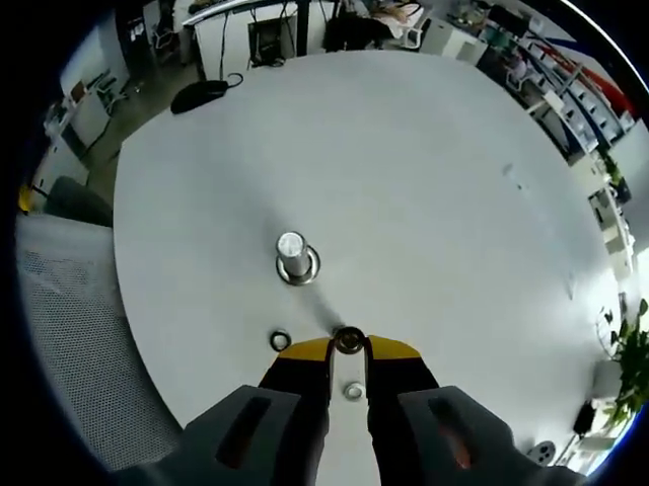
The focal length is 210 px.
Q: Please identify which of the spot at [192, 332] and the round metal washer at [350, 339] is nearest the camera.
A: The round metal washer at [350, 339].
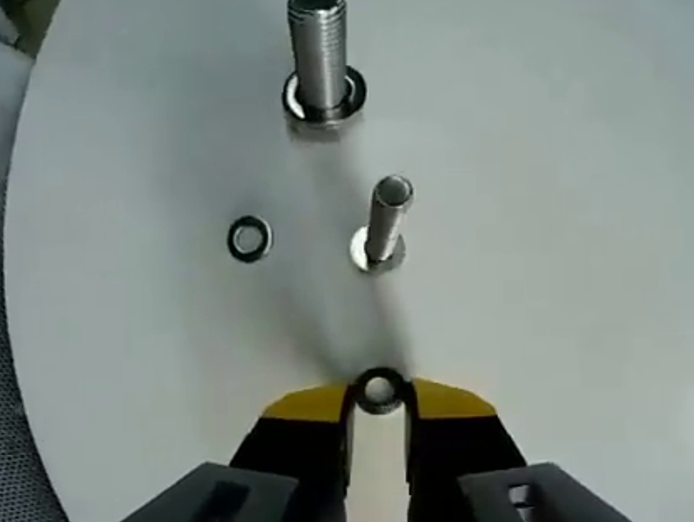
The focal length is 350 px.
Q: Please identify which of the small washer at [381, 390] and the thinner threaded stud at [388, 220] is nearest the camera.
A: The thinner threaded stud.
